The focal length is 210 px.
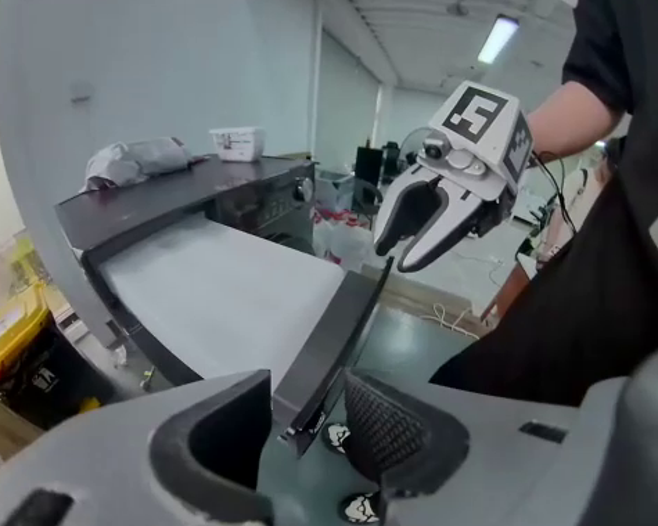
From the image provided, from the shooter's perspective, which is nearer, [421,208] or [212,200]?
[421,208]

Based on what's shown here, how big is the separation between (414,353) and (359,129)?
4.003 metres

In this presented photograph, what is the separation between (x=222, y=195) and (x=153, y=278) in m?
0.185

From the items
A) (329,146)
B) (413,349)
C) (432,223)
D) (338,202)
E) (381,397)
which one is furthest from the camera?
(329,146)

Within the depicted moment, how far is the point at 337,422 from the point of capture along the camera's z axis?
0.734 metres

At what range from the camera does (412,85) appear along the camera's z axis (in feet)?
13.346

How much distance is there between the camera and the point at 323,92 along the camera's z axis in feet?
6.878

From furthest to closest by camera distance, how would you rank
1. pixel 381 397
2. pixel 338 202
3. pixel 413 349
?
1. pixel 338 202
2. pixel 413 349
3. pixel 381 397

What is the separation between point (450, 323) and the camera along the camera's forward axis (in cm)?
133.0

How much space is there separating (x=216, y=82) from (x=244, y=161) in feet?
3.257

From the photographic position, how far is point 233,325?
0.475 ft

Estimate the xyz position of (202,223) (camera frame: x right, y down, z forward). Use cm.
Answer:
(-18.6, -6.0, 27.3)

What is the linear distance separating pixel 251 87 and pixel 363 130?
3316 mm

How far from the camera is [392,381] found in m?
0.087

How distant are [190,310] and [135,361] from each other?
112.7 cm

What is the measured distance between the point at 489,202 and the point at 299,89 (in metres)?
2.220

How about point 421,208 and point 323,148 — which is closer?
point 421,208

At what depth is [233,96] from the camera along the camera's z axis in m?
1.072

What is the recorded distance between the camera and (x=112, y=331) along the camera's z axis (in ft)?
2.480

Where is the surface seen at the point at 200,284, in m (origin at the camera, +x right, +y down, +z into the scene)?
(-0.118, 0.020, 0.170)

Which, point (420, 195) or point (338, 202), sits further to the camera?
point (338, 202)

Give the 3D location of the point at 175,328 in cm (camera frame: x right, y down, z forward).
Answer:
(-12.5, 5.5, 14.0)

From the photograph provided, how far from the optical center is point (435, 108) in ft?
13.877
